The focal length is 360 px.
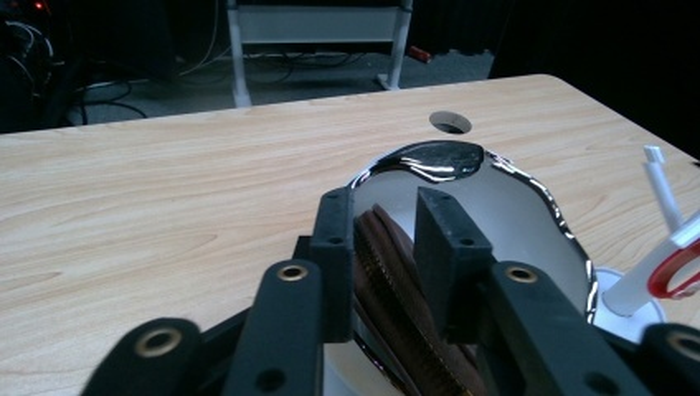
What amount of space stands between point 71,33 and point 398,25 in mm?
1388

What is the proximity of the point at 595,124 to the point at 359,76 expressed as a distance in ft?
5.259

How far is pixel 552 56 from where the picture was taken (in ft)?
3.896

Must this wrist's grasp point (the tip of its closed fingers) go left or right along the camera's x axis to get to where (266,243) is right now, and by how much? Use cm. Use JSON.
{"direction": "left", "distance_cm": 7.2}

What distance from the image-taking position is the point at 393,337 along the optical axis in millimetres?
116

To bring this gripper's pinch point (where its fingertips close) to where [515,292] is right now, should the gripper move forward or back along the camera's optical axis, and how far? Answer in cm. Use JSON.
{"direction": "back", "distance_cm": 5.0}

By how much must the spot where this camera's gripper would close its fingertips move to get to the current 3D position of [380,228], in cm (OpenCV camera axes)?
(0.0, 0.2, 0.4)

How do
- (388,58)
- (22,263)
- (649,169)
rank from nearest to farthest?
(649,169) → (22,263) → (388,58)

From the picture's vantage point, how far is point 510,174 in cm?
18.7

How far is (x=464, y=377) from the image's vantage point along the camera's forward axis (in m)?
0.091

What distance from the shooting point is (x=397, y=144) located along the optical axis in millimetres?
379

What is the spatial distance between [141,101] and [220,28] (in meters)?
0.479

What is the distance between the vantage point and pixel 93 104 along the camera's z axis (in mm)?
1473

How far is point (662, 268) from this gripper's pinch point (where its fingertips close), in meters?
0.158

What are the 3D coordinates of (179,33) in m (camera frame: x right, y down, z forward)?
(-0.752, -0.724, 1.562)

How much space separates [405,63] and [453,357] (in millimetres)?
2246

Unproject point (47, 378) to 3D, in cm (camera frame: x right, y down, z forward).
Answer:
(-16.0, 9.5, 18.8)

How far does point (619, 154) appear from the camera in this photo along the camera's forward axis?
410mm

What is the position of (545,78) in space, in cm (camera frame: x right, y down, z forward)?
(30.1, -18.5, 54.8)

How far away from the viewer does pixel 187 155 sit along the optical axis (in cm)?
33.0

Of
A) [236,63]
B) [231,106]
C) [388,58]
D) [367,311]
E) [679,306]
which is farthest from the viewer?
[388,58]

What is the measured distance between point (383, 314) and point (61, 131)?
37.4 cm

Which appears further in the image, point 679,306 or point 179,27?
point 179,27

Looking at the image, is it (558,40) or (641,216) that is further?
(558,40)

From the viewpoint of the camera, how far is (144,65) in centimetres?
139.1

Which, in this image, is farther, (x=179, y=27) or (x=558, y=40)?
(x=179, y=27)

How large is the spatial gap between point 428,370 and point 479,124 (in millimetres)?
378
